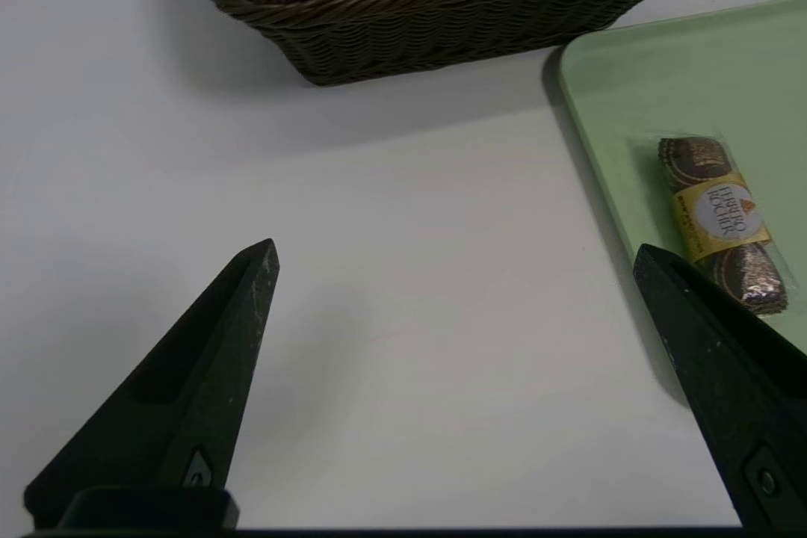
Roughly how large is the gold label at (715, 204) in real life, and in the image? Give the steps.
Real size ≈ 4.2 cm
Endpoints: (708, 181), (730, 248)
Size in pixels = √((730 − 708)² + (248 − 181)²) = 71 px
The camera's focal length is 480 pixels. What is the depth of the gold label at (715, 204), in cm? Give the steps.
Distance = focal length × real size ÷ size in pixels = 480 × 4.2 ÷ 71 = 28.4 cm
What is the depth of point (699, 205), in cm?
28.0
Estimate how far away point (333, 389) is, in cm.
26.8
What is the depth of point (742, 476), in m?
0.083
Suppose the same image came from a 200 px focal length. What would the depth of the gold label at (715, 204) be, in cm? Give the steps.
Distance = focal length × real size ÷ size in pixels = 200 × 4.2 ÷ 71 = 11.8 cm
